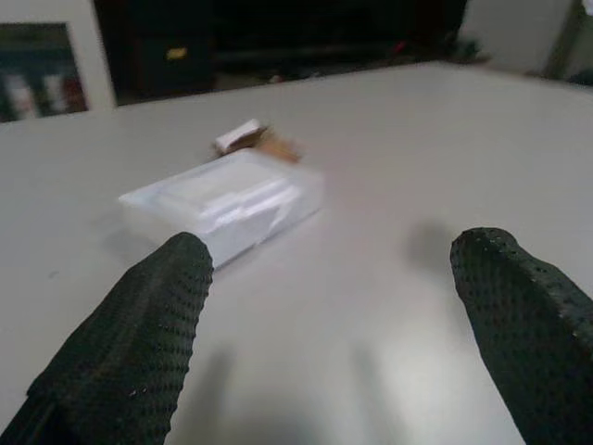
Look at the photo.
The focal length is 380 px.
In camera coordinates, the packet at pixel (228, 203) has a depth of 0.294 metres.
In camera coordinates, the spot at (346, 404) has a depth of 0.189 metres.
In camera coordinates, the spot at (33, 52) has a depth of 0.876 metres.
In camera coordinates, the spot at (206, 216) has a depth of 0.277 metres.
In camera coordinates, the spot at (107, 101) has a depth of 0.951 metres.
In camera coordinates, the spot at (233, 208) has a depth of 0.291 metres.
